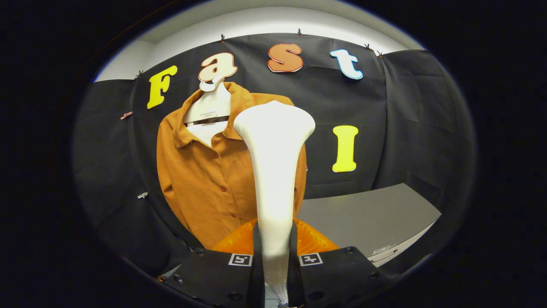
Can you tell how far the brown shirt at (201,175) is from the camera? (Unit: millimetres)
Around 316 millimeters.
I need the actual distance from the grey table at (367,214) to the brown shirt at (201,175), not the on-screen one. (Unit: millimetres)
Looks like 496 millimeters.
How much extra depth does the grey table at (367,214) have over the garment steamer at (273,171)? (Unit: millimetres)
217 millimeters farther.
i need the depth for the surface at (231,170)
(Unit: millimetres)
Maybe 312 millimeters.
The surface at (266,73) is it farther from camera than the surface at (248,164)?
yes
